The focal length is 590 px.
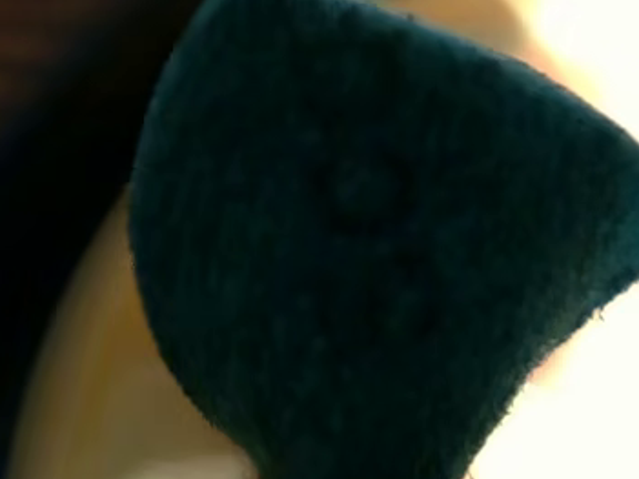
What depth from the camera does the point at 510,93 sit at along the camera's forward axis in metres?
0.06

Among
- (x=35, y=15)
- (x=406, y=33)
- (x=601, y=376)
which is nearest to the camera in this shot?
(x=406, y=33)

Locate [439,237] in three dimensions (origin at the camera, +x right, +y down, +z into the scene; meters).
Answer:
(0.013, 0.000, 0.064)

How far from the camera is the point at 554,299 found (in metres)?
0.07

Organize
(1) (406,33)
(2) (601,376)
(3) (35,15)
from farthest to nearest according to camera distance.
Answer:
1. (2) (601,376)
2. (3) (35,15)
3. (1) (406,33)

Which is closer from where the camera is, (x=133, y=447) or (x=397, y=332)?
(x=397, y=332)

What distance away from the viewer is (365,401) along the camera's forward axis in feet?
0.21

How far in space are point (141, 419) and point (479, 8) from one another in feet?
0.31

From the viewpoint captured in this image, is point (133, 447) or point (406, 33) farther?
point (133, 447)

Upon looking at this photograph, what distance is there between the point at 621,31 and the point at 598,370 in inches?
2.63

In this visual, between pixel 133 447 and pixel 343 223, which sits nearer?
pixel 343 223

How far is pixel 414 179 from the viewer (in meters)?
0.06

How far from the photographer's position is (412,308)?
2.53 inches

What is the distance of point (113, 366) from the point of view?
10.0cm

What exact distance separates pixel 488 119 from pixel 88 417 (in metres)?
0.08

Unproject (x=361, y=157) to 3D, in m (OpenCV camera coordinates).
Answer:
(0.005, -0.009, 0.065)

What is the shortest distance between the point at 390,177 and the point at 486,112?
0.042 ft

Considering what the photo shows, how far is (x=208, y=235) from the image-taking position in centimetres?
7.0

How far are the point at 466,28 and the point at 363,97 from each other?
0.169ft

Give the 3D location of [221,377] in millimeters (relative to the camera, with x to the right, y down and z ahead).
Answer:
(-12, 16, 71)

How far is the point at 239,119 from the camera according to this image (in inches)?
2.68

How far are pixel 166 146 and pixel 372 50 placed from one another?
0.088 feet

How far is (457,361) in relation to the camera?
65 mm
